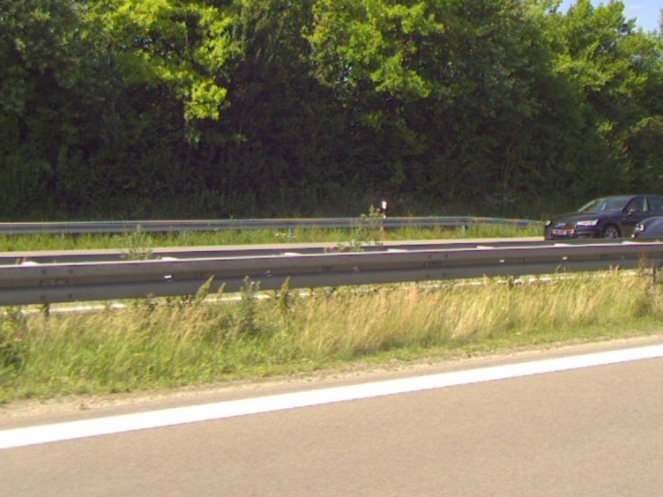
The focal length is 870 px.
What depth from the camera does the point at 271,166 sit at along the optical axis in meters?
34.9

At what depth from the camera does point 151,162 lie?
30984 millimetres

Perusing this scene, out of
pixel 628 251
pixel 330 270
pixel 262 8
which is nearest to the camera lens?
pixel 330 270

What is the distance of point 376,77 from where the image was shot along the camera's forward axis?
121 feet

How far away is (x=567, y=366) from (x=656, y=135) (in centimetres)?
4318

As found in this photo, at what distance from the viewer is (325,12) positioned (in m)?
34.7

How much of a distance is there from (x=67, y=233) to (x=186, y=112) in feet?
25.2

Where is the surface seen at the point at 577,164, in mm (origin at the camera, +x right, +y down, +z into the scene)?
(12041, -4072, 43920)

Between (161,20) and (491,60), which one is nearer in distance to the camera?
(161,20)

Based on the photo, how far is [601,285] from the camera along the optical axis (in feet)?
33.9

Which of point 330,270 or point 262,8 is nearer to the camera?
point 330,270

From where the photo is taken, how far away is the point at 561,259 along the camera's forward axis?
1029 cm

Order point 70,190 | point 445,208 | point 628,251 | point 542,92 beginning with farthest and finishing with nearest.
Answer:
point 542,92 → point 445,208 → point 70,190 → point 628,251

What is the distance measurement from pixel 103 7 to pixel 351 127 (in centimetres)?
1120

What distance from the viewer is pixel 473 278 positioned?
369 inches

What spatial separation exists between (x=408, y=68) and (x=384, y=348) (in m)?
28.8

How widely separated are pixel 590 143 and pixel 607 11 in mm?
8589

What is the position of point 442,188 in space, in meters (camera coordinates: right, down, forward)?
(4.86, -2.62, 39.24)

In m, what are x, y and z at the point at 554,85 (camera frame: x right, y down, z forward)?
(10.36, -7.42, 41.45)

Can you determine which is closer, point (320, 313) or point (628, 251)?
point (320, 313)

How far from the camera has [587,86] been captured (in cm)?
5016

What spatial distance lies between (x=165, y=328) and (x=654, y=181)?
4432cm

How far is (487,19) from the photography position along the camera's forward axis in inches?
1480
